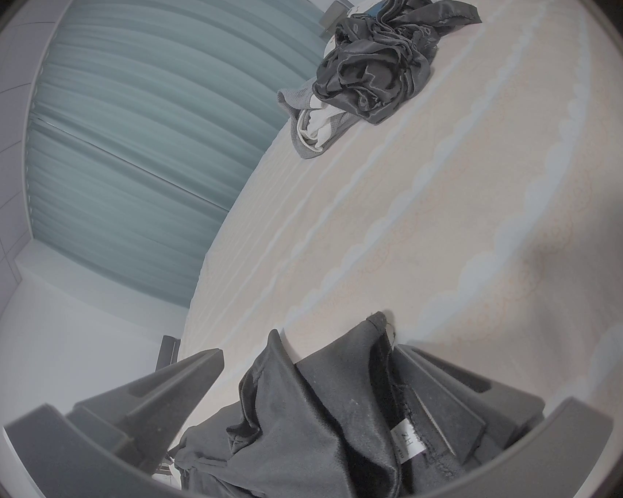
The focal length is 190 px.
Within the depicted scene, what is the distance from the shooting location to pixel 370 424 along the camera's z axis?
0.257ft

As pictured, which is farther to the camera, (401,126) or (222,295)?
(222,295)

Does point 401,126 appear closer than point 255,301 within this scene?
Yes

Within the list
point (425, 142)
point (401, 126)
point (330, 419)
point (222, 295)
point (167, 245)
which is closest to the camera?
point (330, 419)

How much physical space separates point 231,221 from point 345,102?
0.81 metres

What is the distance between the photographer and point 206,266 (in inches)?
41.26

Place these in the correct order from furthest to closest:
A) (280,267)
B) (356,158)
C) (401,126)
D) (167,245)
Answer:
(167,245) → (280,267) → (356,158) → (401,126)

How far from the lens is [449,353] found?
7.4cm

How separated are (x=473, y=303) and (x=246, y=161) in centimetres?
156.3

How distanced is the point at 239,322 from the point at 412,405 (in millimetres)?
279

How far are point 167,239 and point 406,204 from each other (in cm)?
206.6

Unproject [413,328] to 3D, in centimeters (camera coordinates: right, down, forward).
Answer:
(5.8, 4.4, 9.5)

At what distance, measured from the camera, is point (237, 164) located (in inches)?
52.84

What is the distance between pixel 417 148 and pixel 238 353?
0.33 metres

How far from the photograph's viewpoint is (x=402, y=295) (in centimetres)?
10.9

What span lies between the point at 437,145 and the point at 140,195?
197.5 cm

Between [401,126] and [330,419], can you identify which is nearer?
[330,419]

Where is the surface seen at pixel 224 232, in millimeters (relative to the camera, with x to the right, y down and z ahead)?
(-462, -88, 949)

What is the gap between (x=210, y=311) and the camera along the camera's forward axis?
19.60 inches

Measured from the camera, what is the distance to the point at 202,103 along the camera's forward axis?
1006 mm

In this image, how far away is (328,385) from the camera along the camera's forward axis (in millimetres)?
113

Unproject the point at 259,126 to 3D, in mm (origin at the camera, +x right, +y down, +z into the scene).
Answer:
(-372, -900, 1211)

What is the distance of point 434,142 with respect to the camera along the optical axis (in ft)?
0.43
